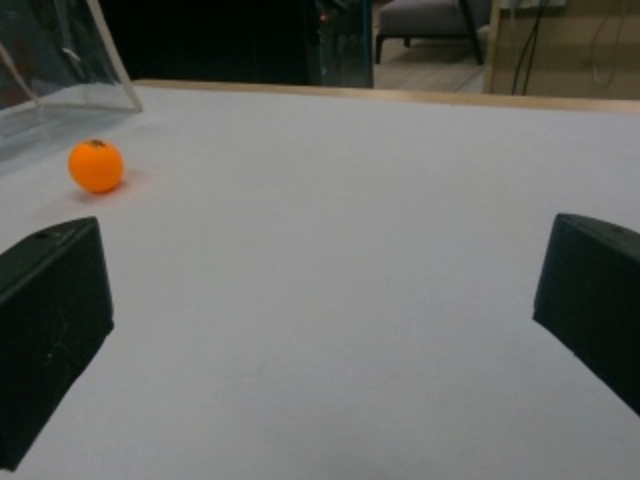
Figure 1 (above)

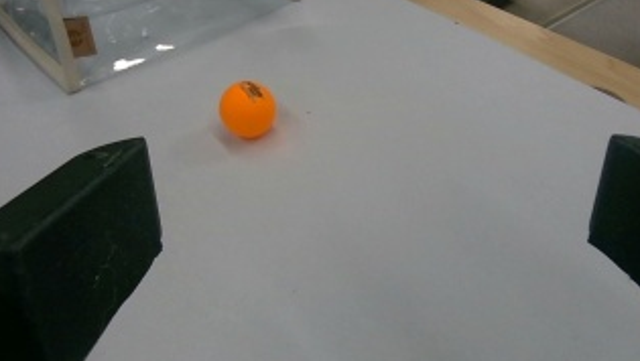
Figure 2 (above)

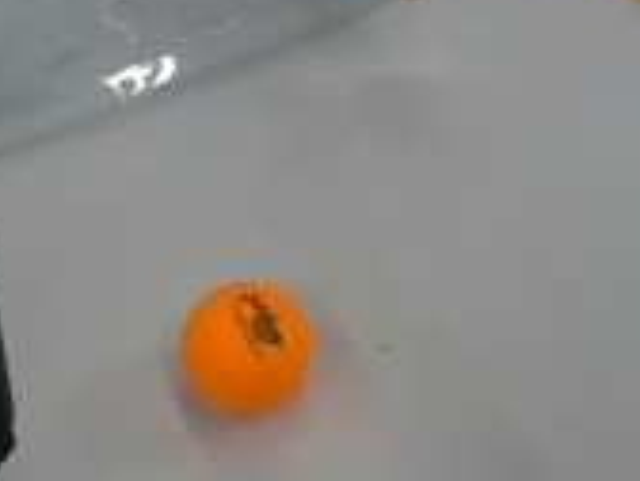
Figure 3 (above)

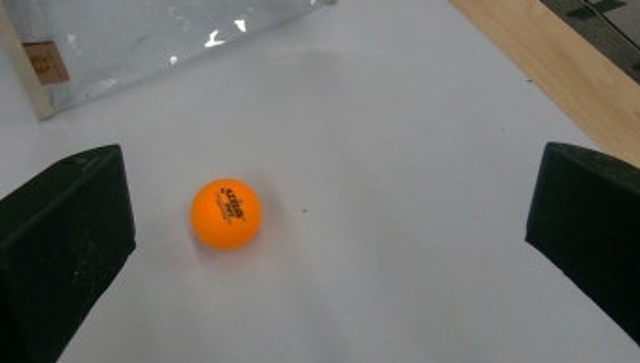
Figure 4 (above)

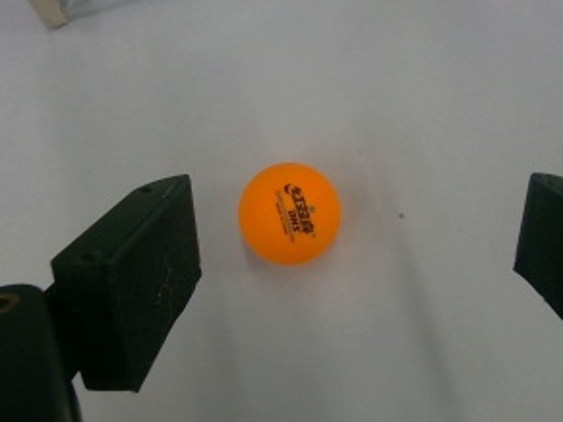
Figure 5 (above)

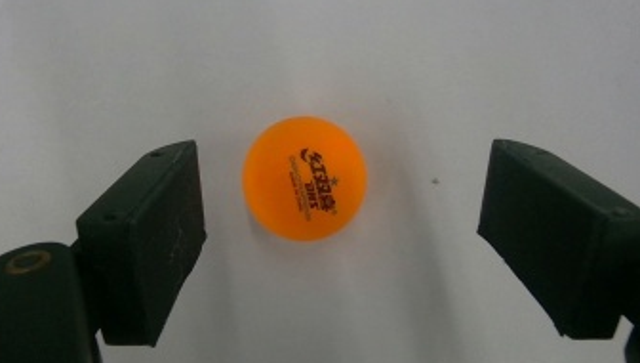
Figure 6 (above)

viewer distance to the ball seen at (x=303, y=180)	11.7 centimeters.
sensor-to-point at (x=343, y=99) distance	15.6 centimeters.
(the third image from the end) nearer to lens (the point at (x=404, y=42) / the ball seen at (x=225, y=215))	The ball seen at (x=225, y=215).
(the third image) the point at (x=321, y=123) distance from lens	34.1 centimeters.
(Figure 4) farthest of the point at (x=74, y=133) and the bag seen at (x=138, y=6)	The bag seen at (x=138, y=6).
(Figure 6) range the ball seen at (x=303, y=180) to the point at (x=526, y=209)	5.7 centimeters.
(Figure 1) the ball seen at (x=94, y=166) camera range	31.2 centimeters.
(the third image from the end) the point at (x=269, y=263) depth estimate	23.9 centimeters.
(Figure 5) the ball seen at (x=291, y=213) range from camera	14.8 centimeters.
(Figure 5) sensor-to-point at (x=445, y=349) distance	16.6 centimeters.
